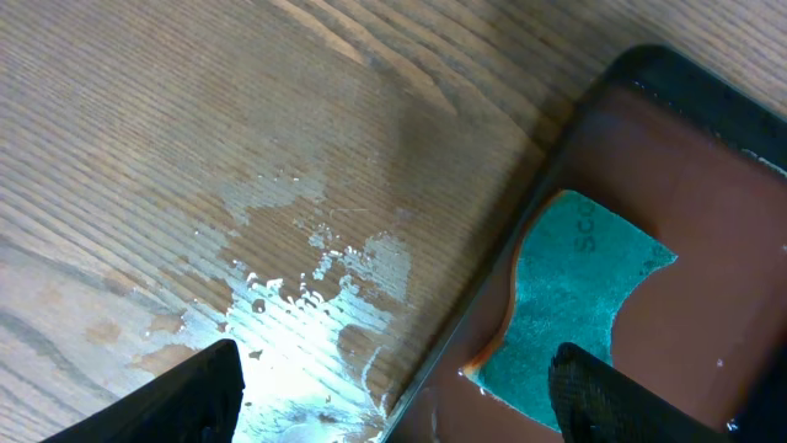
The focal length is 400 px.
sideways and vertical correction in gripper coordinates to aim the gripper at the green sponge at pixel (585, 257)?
3.9 inches to the right and 1.4 inches down.
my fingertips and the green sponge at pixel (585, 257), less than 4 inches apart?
No.
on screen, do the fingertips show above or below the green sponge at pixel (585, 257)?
Below.
